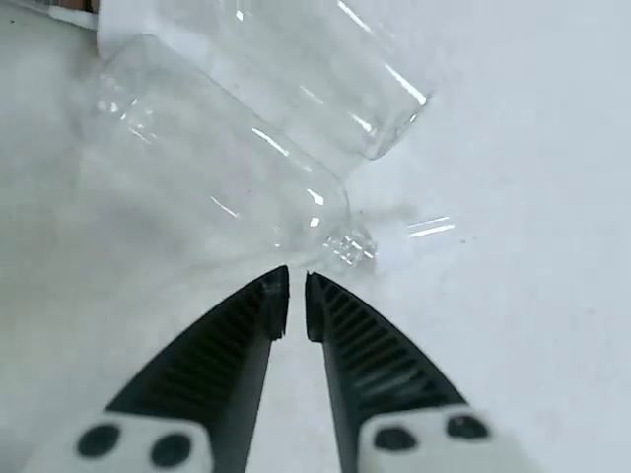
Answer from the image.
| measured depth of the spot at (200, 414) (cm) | 8 |
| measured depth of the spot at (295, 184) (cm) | 21 |
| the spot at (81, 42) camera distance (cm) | 19 |
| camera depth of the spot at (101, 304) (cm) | 18 |
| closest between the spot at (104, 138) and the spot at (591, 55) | spot at (104, 138) |
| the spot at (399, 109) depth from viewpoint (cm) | 24 |
